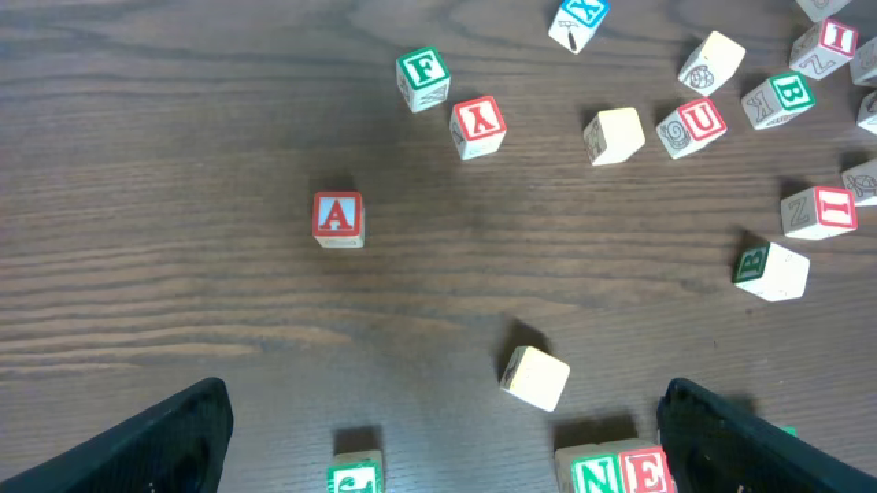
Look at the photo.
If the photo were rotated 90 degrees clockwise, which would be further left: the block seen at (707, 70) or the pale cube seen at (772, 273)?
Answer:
The pale cube
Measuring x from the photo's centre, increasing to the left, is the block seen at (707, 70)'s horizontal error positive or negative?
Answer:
Negative
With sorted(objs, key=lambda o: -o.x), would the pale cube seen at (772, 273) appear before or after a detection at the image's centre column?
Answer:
Before
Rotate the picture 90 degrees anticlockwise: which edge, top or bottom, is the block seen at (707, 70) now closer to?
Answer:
Top
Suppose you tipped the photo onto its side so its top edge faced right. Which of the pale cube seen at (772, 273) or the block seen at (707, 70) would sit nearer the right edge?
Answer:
The block
